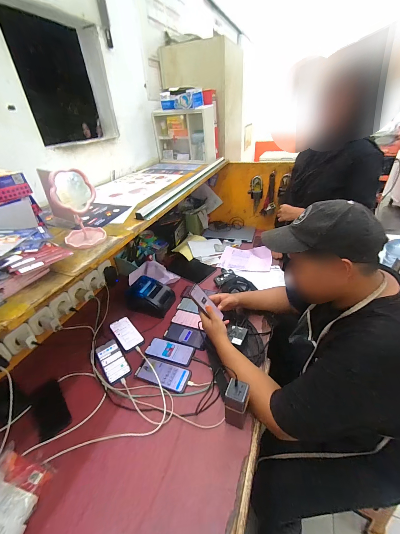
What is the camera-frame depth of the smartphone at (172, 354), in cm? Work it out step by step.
Edge pixels: (147, 347), (191, 359)
Physical size parallel to the image plane ~ 15.6 cm
Size in the image = sqrt((191 - 147)**2 + (359 - 347)**2) = 46 px
Focal length ~ 240 px
Distance from the camera = focal length * physical size / size in the image = 240 * 15.6 / 46 = 81.4 cm
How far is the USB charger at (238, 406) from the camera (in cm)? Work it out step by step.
Edge pixels: (237, 379), (232, 426)
Physical size parallel to the image plane ~ 11.4 cm
Size in the image = sqrt((237 - 232)**2 + (426 - 379)**2) = 47 px
Distance from the camera = focal length * physical size / size in the image = 240 * 11.4 / 47 = 58.2 cm
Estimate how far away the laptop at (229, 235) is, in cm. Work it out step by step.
Edge pixels: (204, 231), (254, 236)
Physical size parallel to the image plane ~ 32.4 cm
Size in the image = sqrt((254 - 204)**2 + (236 - 231)**2) = 50 px
Distance from the camera = focal length * physical size / size in the image = 240 * 32.4 / 50 = 155.5 cm
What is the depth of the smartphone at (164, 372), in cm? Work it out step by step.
Edge pixels: (139, 368), (187, 384)
Physical size parallel to the image plane ~ 15.7 cm
Size in the image = sqrt((187 - 139)**2 + (384 - 368)**2) = 51 px
Distance from the camera = focal length * physical size / size in the image = 240 * 15.7 / 51 = 73.9 cm
